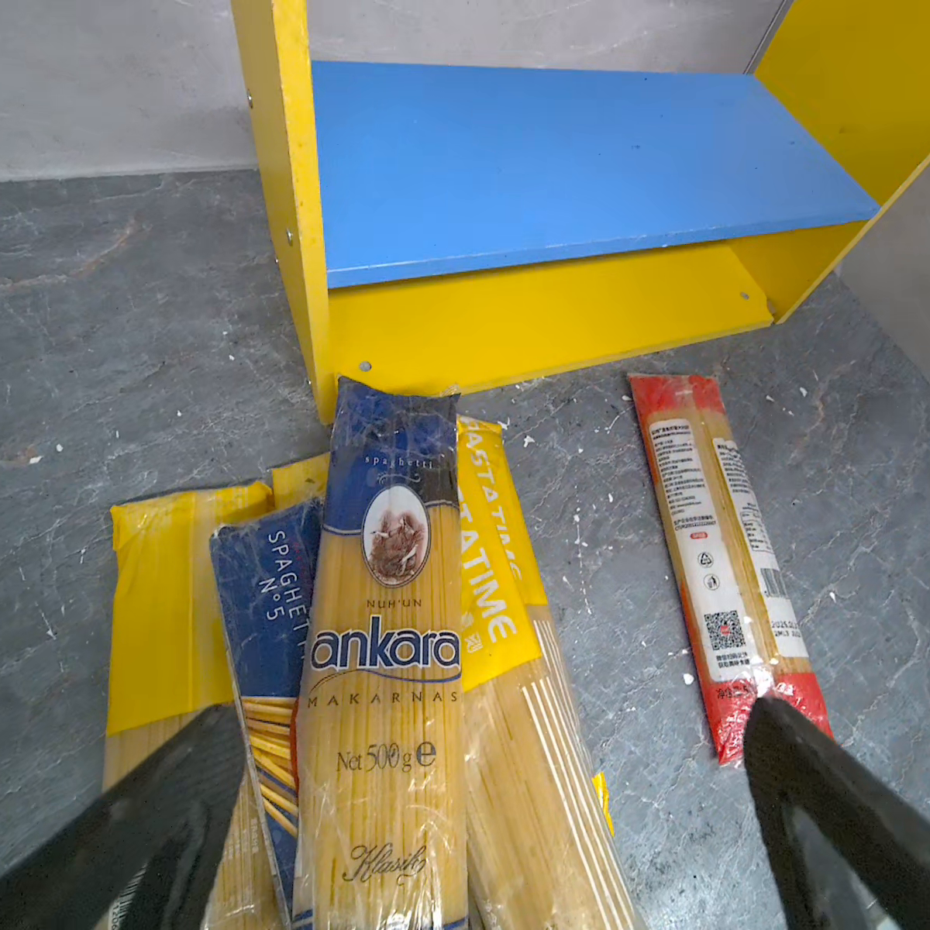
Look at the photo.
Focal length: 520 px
Compared with the jaws, the dark-blue spaghetti pack near (269, 580) is off to the left.
Measured against the claw, the Ankara bag near (389, 645) lies left.
The lateral shift required before the jaws line up with the yellow Pastatime bag near (501, 580) is 0.6 centimeters to the right.
The gripper's remaining advance to be level with the Ankara bag near (389, 645) is 13.0 centimeters.
